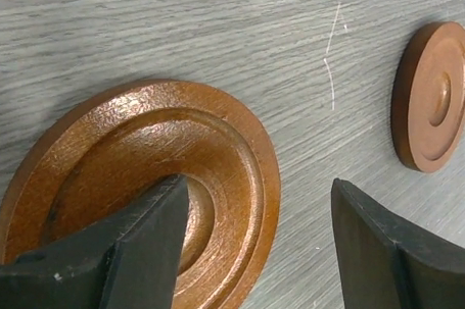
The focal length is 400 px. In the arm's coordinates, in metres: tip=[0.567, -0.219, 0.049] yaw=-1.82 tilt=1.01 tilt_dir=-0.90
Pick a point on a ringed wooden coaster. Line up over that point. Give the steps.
Ringed wooden coaster: pixel (431, 94)
Spot straight below the gripper: (230, 175)
Error right in the image ~ 0.184 m
Error up in the image ~ 0.029 m
Image right, in the arm's axes = (cos(yaw), sin(yaw)) = (cos(-1.82), sin(-1.82)) = (-0.247, -0.969)
Image up, in the arm's axes = (-sin(yaw), cos(yaw)) = (0.969, -0.247)
Move = error right * image right + error up * image up = 0.184 * (-0.247, -0.969) + 0.029 * (0.969, -0.247) = (-0.017, -0.185) m
Goal = tip + move = (0.567, -0.219) + (-0.017, -0.185) = (0.550, -0.404) m
Distance to move = sqrt((-0.017)**2 + (-0.185)**2) = 0.186 m
Lined up already (within 0.02 m)? 0.186 >= 0.02, so no
